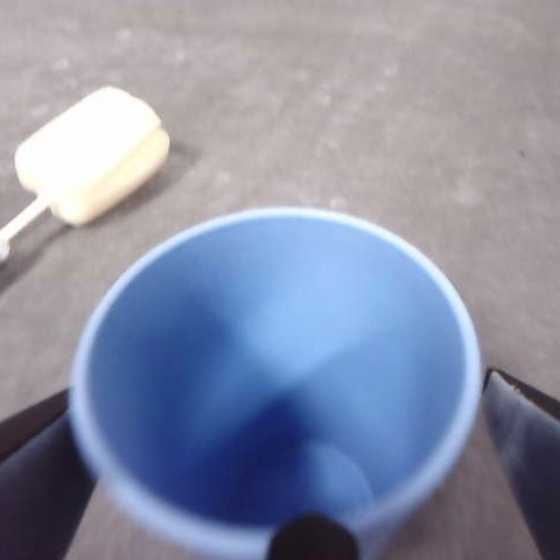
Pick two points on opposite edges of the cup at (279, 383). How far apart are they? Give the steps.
True size ≈ 7.5 cm
Endpoints: (72, 383), (480, 383)
Size in the image = 480 - 72 = 408 px
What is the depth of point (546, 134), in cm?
33.7
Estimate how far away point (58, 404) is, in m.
0.094
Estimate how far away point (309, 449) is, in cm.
17.9
